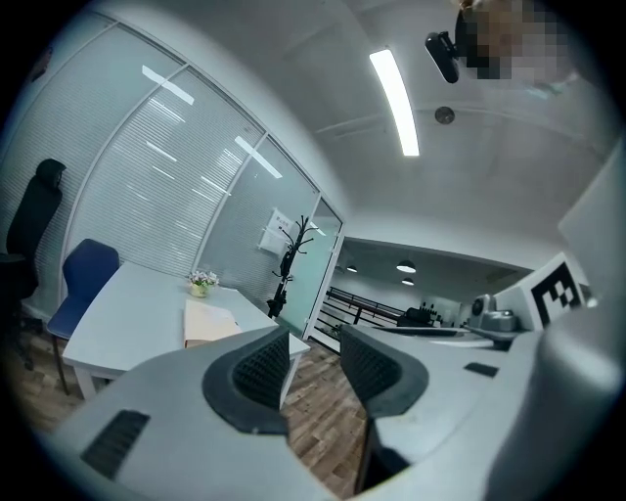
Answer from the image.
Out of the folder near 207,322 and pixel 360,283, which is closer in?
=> folder near 207,322
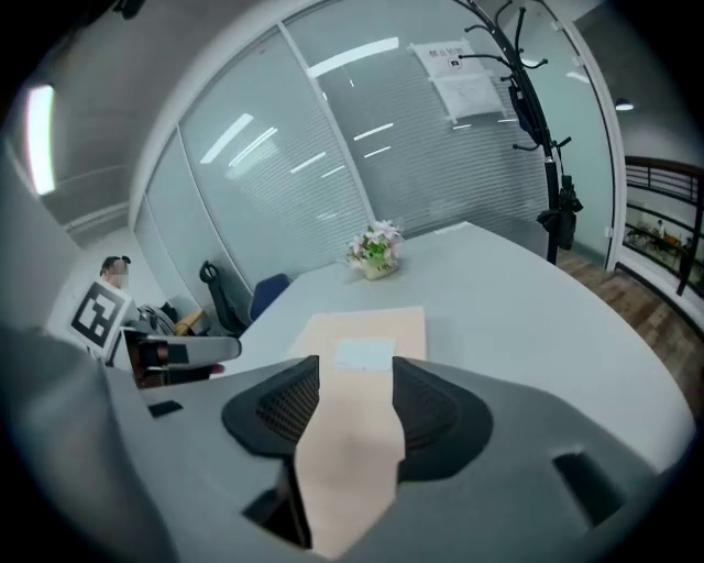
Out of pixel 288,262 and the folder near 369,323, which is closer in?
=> folder near 369,323
